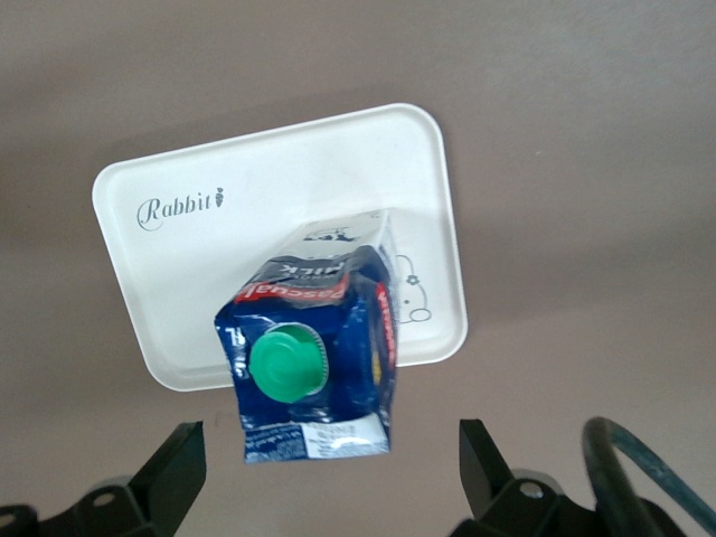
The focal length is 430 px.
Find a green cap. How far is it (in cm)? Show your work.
Pixel: (286, 358)
Opposite edges: (254, 380), (323, 346)
Size in pixels = √((323 - 254)² + (380 - 346)²) = 77 px
True size ≈ 3.0 cm
Depth = focal length · true size / size in pixels = 430 · 3.0 / 77 = 16.8 cm
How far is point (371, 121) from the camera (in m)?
0.342
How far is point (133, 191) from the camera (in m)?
0.379
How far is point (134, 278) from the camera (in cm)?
39.9
